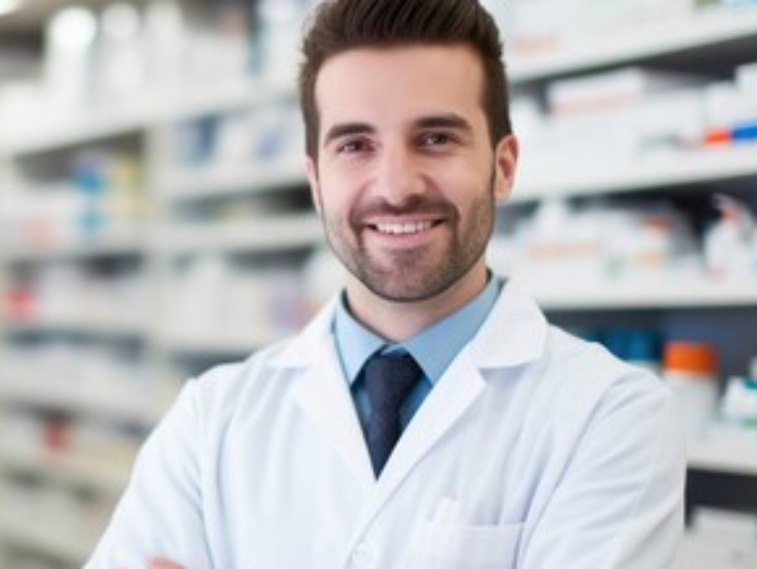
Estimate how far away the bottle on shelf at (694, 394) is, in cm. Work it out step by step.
Edges: (689, 340), (692, 437)
Physical size ~ 20.8 cm
Size in pixels = sqrt((692 - 689)**2 + (437 - 340)**2) = 97 px
Focal length ~ 1610 px
Distance = focal length * physical size / size in pixels = 1610 * 20.8 / 97 = 345.2 cm
